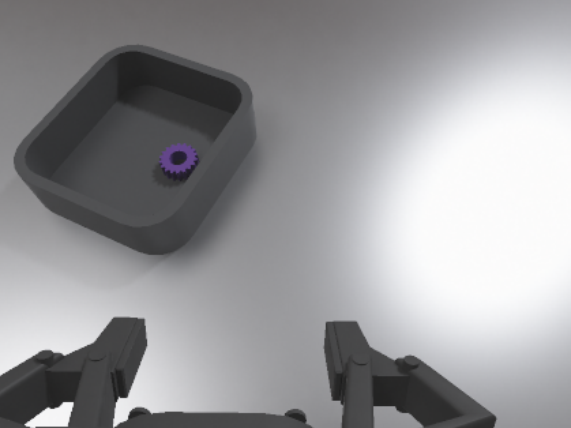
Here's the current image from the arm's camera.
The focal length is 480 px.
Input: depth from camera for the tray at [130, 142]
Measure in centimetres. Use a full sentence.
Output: Seen from the camera, the tray at [130, 142] lies at a depth of 34.6 cm.
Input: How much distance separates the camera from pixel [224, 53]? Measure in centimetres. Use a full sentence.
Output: Relative to the camera, pixel [224, 53] sits at a depth of 39.6 cm.
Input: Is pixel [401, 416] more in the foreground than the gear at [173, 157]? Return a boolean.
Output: True
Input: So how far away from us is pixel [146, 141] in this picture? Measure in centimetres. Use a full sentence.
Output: Along the camera's viewing axis, pixel [146, 141] is 34.6 cm out.
